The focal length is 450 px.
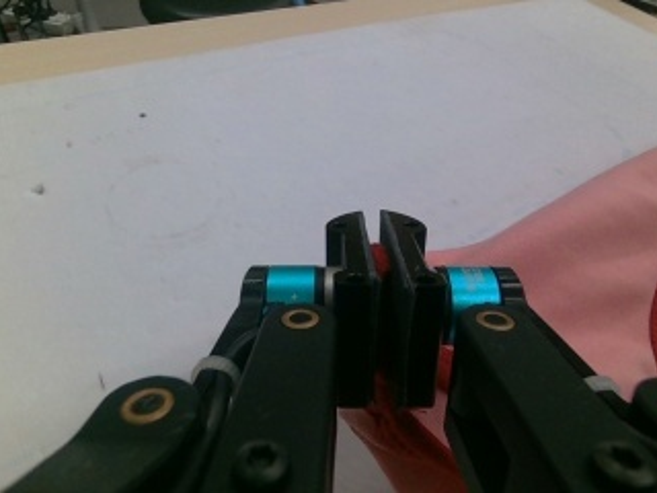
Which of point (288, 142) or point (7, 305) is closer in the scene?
point (7, 305)

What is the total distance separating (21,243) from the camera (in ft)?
0.581

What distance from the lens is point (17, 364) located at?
146mm

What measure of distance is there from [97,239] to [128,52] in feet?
0.534

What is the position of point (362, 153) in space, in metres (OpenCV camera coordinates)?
(0.018, -0.050, 0.241)

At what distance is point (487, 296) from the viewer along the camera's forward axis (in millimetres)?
85

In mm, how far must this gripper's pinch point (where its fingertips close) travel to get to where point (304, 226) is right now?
93

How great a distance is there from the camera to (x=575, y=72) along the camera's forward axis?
33.9 centimetres

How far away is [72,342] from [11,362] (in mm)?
19

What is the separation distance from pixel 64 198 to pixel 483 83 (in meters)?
0.268

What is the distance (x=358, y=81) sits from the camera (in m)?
0.290

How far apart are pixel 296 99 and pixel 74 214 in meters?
0.140

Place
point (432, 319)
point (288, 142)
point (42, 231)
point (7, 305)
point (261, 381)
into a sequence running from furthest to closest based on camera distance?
point (288, 142) → point (42, 231) → point (7, 305) → point (432, 319) → point (261, 381)

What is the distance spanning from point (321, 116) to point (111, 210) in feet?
0.414

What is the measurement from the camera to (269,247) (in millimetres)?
191

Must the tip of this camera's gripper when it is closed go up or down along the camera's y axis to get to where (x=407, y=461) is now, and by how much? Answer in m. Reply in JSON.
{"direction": "down", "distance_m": 0.046}

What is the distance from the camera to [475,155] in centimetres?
25.2

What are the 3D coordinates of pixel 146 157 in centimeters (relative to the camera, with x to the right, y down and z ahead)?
(-8.9, -4.4, 21.9)

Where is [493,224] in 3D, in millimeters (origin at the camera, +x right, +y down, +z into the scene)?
(81, -11, 217)

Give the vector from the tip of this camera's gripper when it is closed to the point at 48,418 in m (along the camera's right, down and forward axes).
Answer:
(-0.097, 0.051, 0.025)

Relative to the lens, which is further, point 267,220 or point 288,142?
point 288,142

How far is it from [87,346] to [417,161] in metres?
0.178

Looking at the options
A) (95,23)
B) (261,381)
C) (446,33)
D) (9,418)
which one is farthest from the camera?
(95,23)

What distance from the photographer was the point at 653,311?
0.563 ft

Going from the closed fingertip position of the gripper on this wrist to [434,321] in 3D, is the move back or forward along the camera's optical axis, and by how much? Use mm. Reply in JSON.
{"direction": "back", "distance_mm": 30}

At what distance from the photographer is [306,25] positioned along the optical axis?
1.122 feet

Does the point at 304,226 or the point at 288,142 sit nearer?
the point at 304,226
